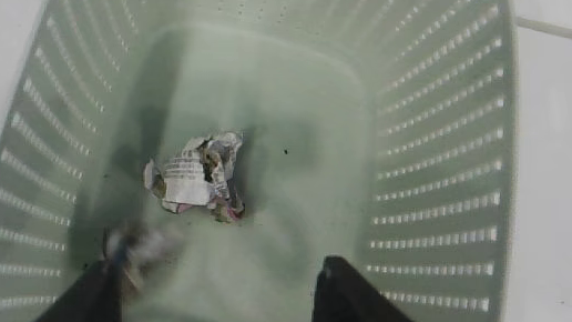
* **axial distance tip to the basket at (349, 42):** 0.161 m
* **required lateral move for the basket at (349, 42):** right
